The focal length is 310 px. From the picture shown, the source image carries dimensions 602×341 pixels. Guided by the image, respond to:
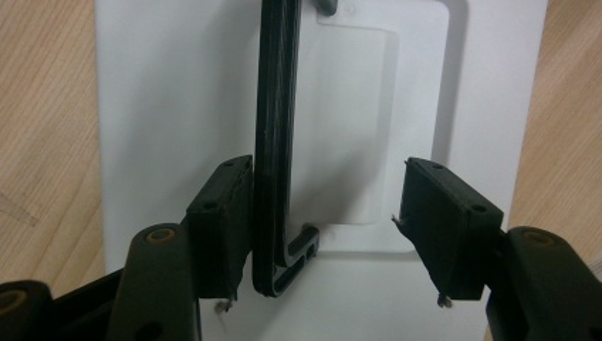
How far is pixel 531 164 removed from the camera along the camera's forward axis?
0.521ft

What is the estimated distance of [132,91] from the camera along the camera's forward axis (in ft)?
0.472

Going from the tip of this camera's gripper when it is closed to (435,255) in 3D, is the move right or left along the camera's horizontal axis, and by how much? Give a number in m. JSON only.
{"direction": "right", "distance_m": 0.027}

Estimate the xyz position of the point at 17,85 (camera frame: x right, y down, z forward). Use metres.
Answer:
(-0.131, -0.039, 0.142)

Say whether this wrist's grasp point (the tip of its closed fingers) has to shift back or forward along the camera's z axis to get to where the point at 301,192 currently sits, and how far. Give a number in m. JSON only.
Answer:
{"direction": "forward", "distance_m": 0.040}

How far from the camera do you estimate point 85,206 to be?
15.3cm

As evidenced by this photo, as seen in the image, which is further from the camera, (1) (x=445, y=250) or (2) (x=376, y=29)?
(2) (x=376, y=29)

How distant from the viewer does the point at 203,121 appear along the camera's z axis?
0.148 meters

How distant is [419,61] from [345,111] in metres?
0.042

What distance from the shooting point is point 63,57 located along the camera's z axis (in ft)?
0.461

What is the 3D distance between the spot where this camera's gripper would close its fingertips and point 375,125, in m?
0.054

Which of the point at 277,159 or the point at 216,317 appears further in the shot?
the point at 216,317

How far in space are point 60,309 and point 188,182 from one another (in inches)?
3.75

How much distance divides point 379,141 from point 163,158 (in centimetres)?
10.6

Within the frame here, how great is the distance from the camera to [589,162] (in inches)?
6.31

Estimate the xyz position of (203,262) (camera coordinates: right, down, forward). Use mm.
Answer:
(-23, 22, 73)

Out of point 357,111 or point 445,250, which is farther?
point 357,111

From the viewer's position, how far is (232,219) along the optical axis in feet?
0.244

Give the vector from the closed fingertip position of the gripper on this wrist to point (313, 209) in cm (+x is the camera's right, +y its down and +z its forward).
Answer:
(-0.4, 1.2, 4.2)

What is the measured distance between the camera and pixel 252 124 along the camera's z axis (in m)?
0.149

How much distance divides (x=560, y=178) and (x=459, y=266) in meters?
0.131

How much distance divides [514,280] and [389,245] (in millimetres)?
99

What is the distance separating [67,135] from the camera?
147 millimetres

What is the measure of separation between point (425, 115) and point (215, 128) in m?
0.103

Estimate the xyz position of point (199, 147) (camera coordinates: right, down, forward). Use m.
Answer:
(-0.050, -0.012, 0.150)
